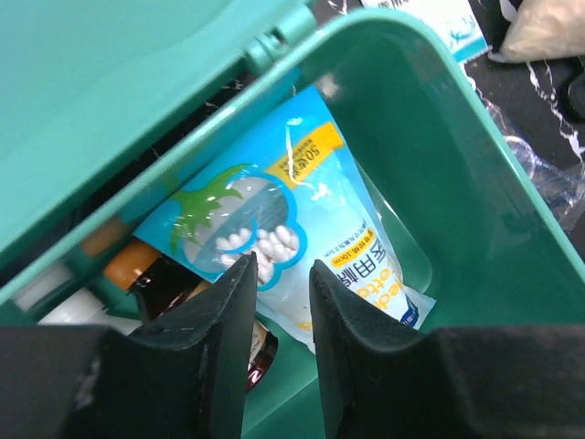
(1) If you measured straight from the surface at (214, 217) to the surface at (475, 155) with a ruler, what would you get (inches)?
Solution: Around 4.0 in
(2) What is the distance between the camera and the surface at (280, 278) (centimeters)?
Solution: Around 16.4 cm
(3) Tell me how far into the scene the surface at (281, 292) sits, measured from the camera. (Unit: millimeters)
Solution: Around 167 mm
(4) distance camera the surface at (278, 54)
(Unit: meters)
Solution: Around 0.090 m
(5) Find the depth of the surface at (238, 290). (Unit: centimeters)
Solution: Around 10.5 cm
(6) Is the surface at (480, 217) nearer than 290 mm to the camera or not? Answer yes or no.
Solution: Yes
